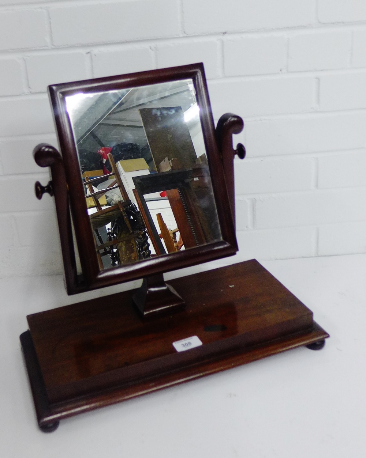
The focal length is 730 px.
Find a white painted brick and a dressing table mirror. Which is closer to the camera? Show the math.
White painted brick: pixel (261, 95), depth ~ 126.3 cm
Dressing table mirror: pixel (147, 231), depth ~ 105.6 cm
Depths: 105.6 < 126.3
Closer: dressing table mirror
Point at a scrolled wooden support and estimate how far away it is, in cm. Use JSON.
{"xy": [62, 209], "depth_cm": 101.0}
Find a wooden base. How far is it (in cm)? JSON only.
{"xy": [146, 349], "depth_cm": 103.9}
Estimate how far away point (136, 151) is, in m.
1.051
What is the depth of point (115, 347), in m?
1.047
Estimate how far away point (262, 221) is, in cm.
137.0
